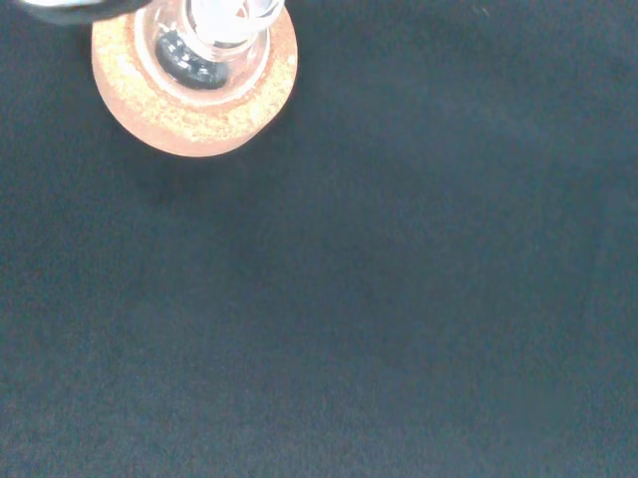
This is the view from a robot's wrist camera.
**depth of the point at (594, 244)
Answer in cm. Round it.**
34 cm

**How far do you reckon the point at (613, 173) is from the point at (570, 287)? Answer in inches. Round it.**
3 in

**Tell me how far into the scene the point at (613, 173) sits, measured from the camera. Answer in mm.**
347 mm

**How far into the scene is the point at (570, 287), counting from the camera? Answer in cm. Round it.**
33 cm

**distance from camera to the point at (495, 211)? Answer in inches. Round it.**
12 in

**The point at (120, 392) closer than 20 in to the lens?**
yes

